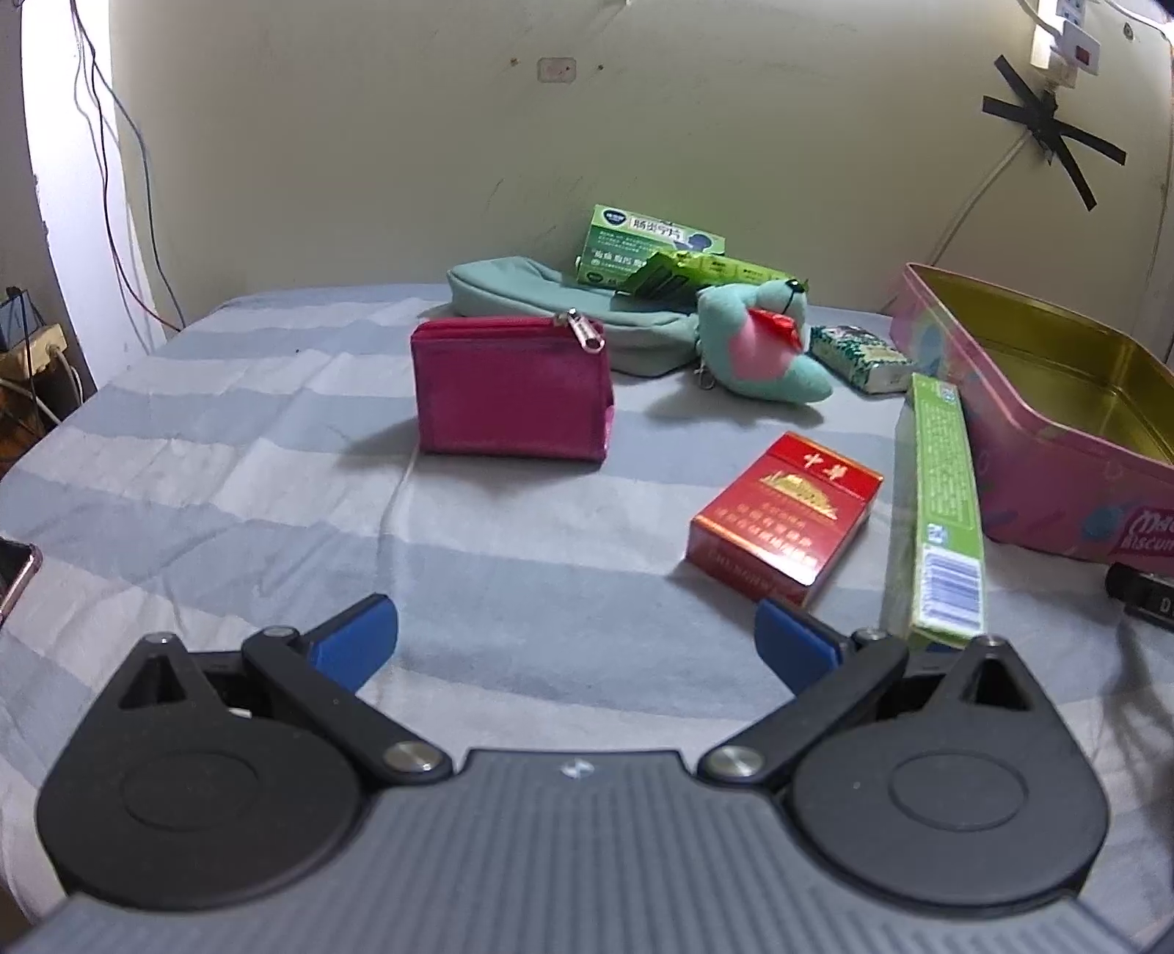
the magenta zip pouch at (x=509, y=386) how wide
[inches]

2.6 in

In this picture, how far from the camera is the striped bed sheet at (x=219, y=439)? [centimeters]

28.5 cm

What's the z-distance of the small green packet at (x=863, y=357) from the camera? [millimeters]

322 mm

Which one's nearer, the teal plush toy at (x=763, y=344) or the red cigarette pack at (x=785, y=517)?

The red cigarette pack

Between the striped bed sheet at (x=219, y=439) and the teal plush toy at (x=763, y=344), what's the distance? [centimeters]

32.4 cm

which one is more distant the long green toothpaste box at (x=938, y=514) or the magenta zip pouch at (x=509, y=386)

The magenta zip pouch

